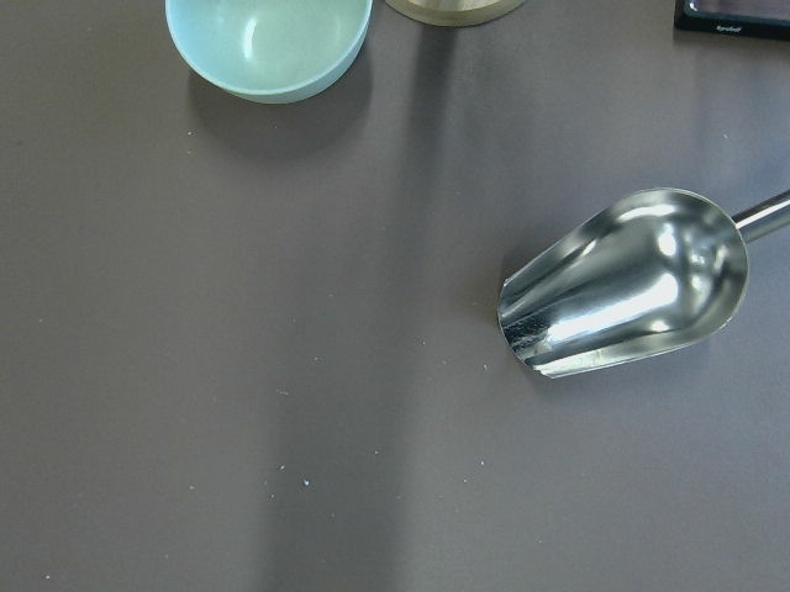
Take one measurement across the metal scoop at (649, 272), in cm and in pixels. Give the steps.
Real size: about 15.2 cm
Endpoints: (499, 312), (744, 248)
Size in the image = sqrt((744 - 499)^2 + (312 - 248)^2) = 253 px
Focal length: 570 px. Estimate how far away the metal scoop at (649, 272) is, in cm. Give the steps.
Distance = focal length * real size / size in the image = 570 * 15.2 / 253 = 34.2 cm
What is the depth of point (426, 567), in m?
0.374
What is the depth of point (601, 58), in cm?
39.9
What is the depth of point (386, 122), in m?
0.407
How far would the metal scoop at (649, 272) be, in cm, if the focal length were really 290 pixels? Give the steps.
Distance = focal length * real size / size in the image = 290 * 15.2 / 253 = 17.4 cm
